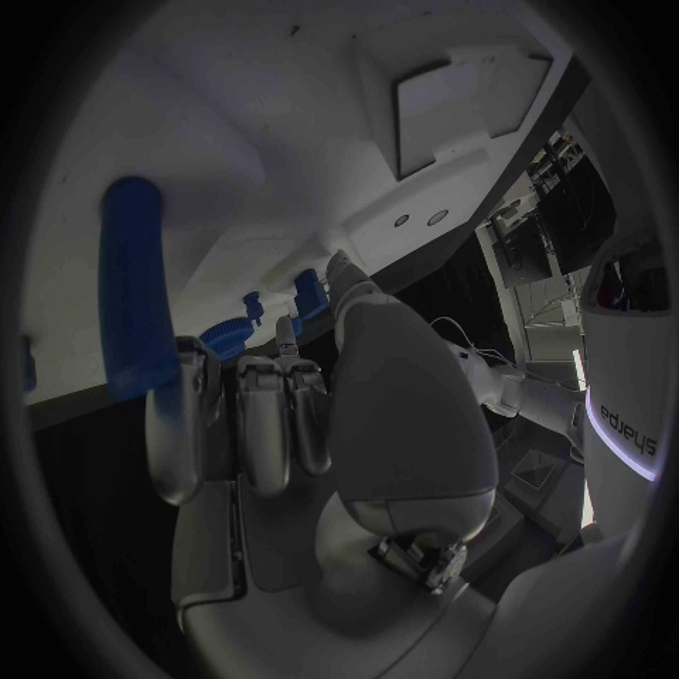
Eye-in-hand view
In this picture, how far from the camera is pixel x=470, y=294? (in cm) 113.4
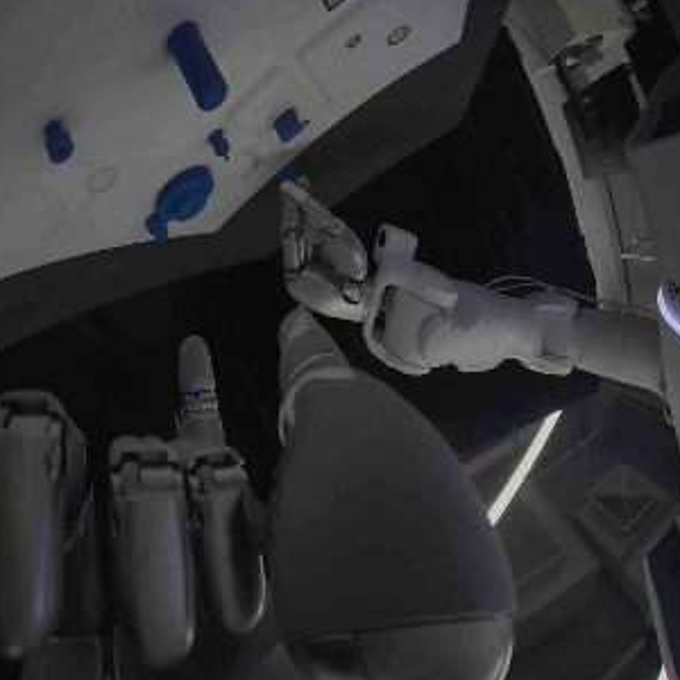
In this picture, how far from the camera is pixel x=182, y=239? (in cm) 37.8
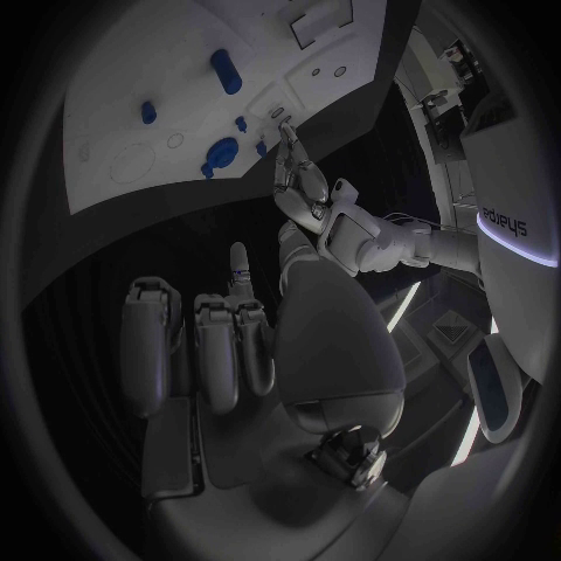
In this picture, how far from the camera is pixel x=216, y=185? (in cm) 36.1
